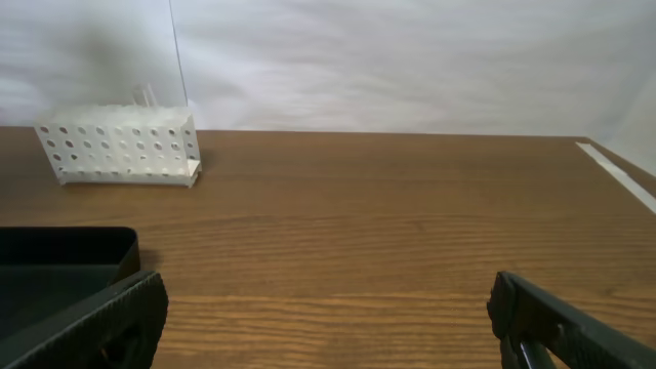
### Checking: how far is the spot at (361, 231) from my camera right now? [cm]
Somewhere near 39.4 centimeters.

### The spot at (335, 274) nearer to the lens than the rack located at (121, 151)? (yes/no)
Yes

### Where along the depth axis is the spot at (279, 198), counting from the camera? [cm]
The spot at (279, 198) sits about 44.6 centimeters away.

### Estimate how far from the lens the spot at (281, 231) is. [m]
Around 0.388 meters.

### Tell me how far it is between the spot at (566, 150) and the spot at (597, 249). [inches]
It comes to 11.9 inches.

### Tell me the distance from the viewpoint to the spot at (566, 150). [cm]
Estimated at 61.7 centimeters.

